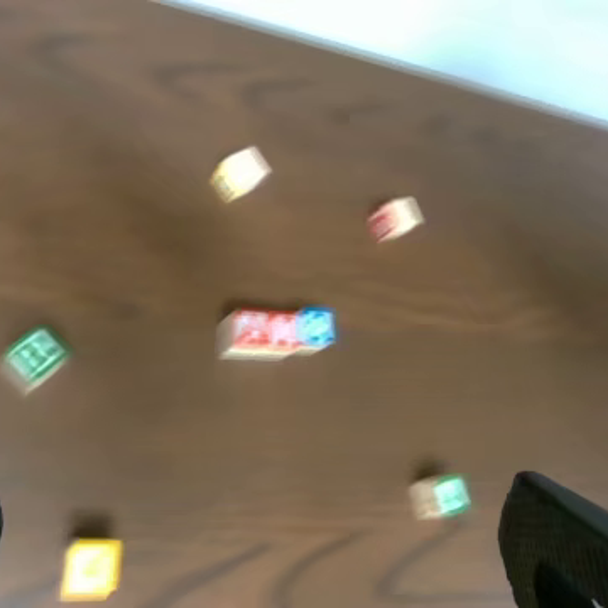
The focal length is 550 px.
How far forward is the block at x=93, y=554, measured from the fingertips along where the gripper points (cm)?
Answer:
17.4 centimeters.
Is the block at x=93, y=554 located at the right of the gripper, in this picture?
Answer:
No.
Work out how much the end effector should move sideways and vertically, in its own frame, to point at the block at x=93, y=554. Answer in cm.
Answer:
9.8 centimeters left / 22.8 centimeters down.
